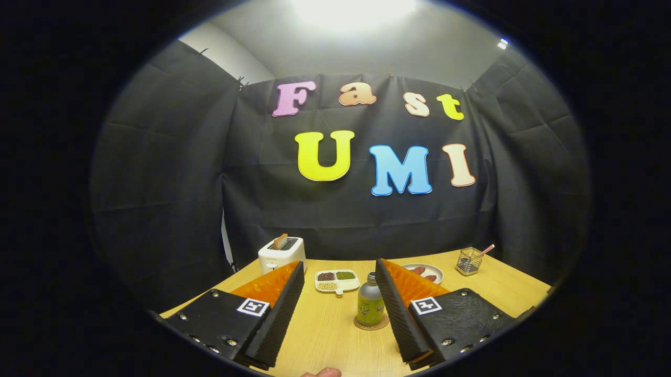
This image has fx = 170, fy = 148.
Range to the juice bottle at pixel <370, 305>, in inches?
10.7 inches.

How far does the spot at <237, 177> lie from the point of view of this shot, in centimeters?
81.4 centimeters.

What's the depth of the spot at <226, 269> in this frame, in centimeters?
73.6 centimeters.

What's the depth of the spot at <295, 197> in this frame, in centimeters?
81.4 centimeters.

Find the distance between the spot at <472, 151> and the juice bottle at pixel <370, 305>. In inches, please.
43.0 inches.

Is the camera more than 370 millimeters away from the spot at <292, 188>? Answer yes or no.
Yes.

